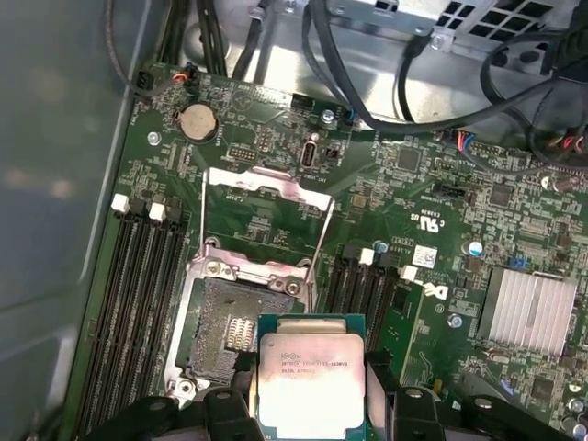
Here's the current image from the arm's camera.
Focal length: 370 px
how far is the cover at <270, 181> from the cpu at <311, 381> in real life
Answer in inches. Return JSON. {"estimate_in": 4.3}
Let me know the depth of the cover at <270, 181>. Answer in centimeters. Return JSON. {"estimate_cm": 20.9}
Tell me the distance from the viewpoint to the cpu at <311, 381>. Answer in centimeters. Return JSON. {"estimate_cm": 14.9}
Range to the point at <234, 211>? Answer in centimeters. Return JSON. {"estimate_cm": 21.1}
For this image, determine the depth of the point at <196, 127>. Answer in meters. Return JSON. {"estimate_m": 0.205}
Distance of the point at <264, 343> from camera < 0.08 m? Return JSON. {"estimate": false}
